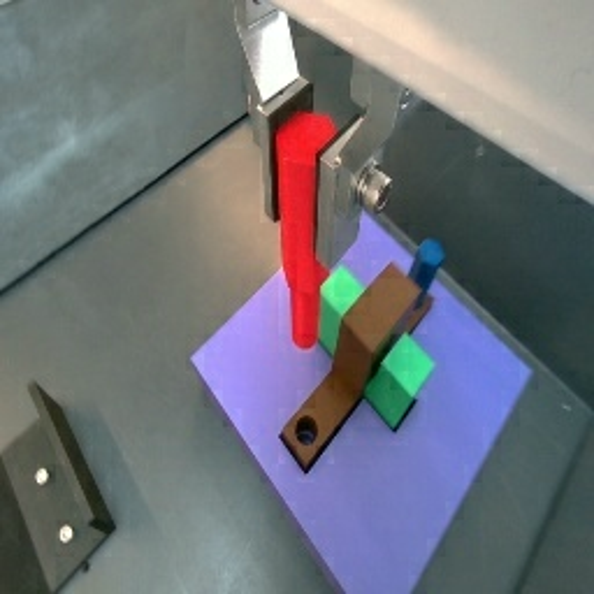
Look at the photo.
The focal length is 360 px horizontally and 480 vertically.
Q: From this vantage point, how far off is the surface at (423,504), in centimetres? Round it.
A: 29 cm, roughly.
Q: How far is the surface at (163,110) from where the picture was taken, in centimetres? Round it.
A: Around 51 cm.
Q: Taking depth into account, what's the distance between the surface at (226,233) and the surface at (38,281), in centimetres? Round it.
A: roughly 23 cm
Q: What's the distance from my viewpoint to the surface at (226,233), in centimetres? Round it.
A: Around 47 cm.
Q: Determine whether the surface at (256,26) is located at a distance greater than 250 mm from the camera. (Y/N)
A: N
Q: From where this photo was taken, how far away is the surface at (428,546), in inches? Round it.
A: It's 11 in away.
